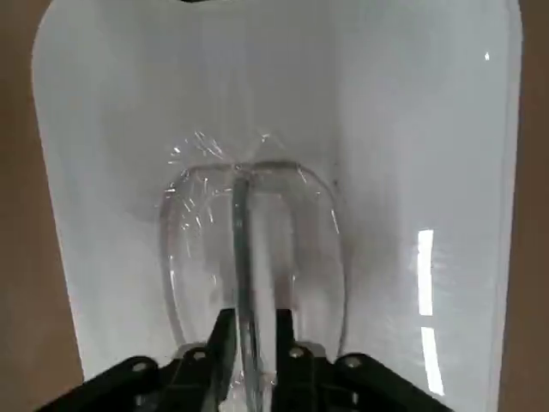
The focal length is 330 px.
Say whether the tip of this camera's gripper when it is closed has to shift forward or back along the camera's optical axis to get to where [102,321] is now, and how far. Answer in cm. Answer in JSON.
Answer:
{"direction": "forward", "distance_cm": 3.0}

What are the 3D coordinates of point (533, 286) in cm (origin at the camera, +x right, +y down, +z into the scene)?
(10.6, 3.2, 13.5)

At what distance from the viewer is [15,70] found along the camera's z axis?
0.170 meters

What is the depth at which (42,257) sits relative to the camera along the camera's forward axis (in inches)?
7.40

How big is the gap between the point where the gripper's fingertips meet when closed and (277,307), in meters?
0.012

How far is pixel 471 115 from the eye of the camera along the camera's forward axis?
128 mm

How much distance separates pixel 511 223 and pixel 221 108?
130mm

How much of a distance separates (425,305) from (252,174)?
96mm

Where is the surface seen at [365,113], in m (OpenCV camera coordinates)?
(0.037, -0.038, 0.136)

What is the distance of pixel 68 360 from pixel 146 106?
0.159 meters

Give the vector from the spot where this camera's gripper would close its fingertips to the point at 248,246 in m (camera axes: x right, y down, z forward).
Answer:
(-0.004, -0.036, 0.002)

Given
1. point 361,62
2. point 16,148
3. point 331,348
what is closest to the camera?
point 361,62

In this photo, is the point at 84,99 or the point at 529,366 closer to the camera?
the point at 529,366

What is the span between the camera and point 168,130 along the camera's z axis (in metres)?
0.156

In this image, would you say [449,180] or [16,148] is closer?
[449,180]

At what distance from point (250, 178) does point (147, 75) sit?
0.068 m

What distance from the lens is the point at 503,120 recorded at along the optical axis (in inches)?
4.96

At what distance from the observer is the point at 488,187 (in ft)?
0.430

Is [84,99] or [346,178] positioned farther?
[84,99]

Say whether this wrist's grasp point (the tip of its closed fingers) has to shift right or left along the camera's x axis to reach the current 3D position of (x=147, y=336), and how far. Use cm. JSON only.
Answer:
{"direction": "left", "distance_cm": 6.2}

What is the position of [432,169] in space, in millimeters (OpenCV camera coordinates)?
(64, -15, 134)

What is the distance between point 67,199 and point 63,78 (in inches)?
2.42

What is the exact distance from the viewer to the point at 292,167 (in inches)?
5.76

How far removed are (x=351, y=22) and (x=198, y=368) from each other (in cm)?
13.7

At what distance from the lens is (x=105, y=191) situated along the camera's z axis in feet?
0.559

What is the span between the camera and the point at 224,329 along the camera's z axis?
131 mm

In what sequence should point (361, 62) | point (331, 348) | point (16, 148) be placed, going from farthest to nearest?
point (16, 148) > point (331, 348) > point (361, 62)
